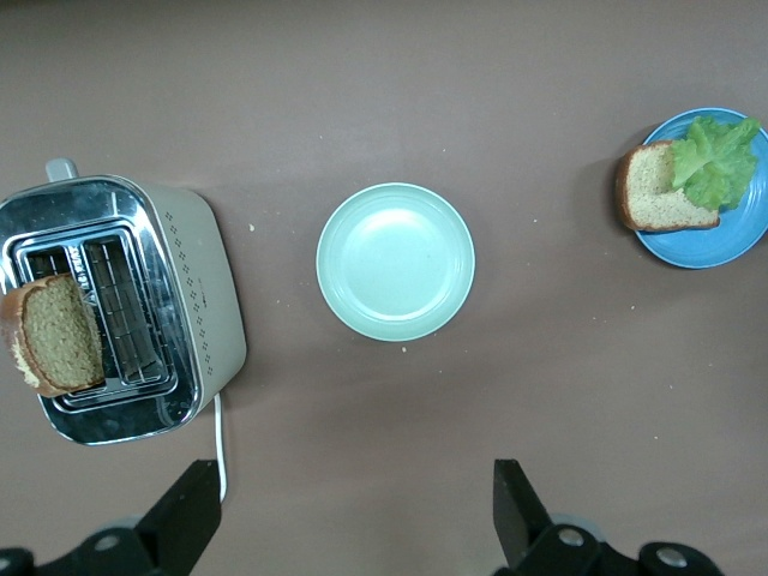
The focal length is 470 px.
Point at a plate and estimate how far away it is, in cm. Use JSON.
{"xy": [396, 251], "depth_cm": 59.8}
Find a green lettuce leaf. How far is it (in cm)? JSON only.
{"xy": [715, 162], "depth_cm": 55.9}
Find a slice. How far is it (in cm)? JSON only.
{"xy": [652, 207], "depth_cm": 56.6}
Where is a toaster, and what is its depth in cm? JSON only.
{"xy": [139, 246], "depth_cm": 41.6}
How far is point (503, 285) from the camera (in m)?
0.616
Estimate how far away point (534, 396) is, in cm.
63.8
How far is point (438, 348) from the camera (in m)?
0.625
